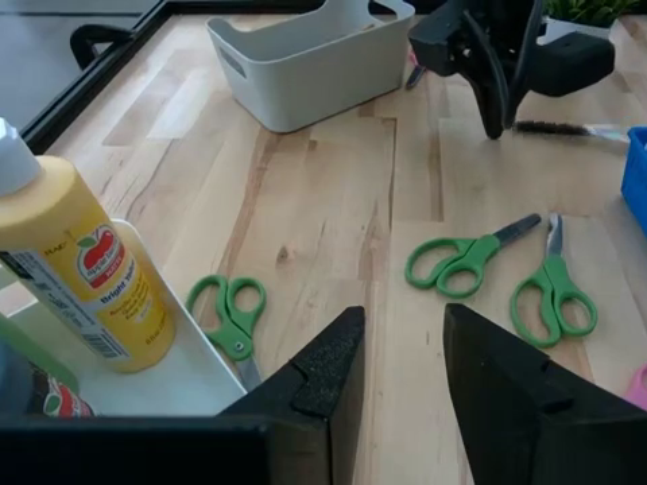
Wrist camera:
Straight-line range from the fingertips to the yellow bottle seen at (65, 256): 17.1 centimeters.
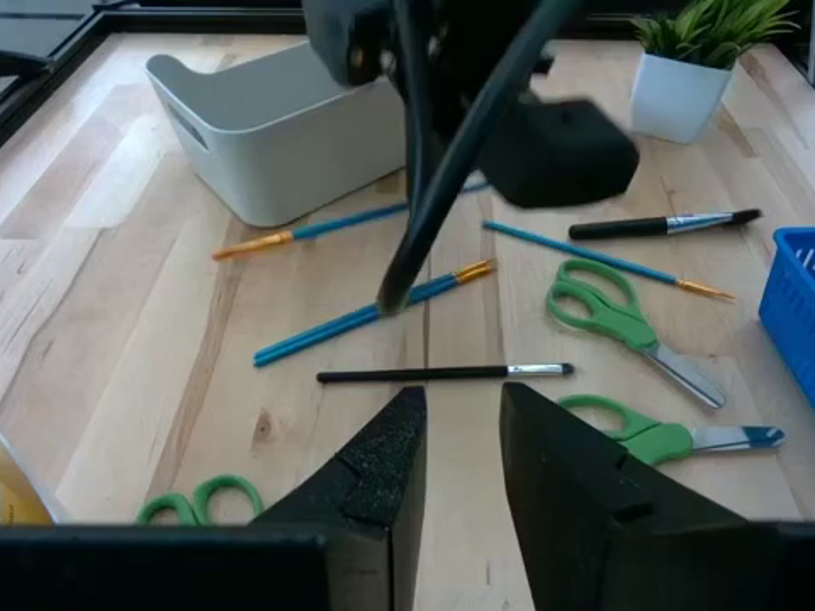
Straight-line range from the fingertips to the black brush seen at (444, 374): 19.3 centimeters.
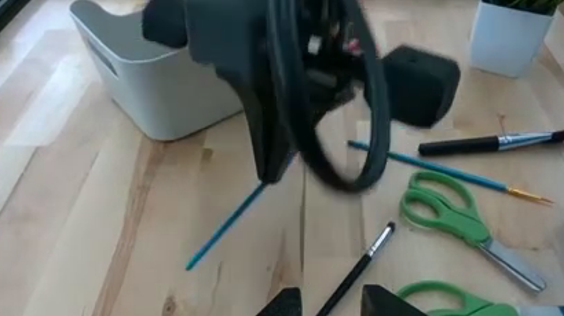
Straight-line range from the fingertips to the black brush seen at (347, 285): 18.1 centimeters.
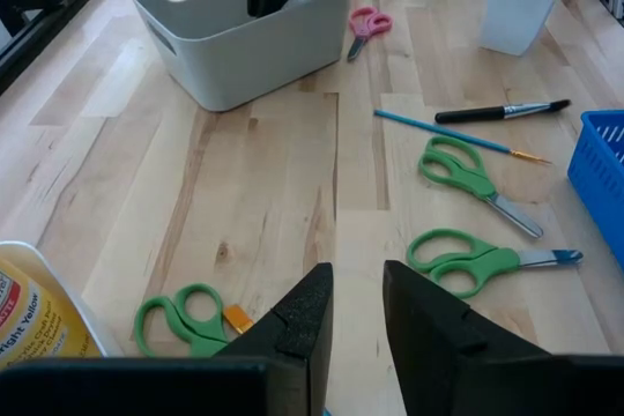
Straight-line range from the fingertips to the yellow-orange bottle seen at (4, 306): 15.3 centimeters.
